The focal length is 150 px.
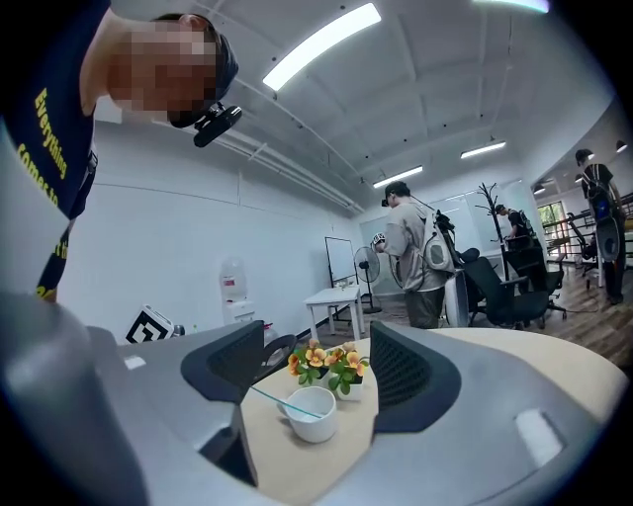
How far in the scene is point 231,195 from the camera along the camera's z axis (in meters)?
1.890

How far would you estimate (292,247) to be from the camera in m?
2.598

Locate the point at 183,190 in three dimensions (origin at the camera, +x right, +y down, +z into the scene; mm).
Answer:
(-1601, -737, 1381)

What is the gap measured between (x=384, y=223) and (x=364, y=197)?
44.69 inches

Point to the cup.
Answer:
(310,408)

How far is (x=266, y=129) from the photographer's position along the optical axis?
183.9 centimetres

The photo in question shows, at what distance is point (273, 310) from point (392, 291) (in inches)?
137.97

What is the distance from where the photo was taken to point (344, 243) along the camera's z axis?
353.9 centimetres

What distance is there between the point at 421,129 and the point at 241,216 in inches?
167.05

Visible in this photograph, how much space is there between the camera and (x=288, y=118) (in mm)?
2126

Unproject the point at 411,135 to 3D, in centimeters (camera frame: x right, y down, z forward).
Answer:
(229.3, -276.6, 268.9)

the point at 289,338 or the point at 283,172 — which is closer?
the point at 289,338

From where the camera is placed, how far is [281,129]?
194.2cm

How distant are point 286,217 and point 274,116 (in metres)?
1.854

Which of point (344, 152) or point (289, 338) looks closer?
point (289, 338)

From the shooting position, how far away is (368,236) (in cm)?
461.5

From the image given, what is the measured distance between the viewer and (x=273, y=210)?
243.5 cm

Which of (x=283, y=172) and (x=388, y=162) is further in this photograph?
(x=388, y=162)
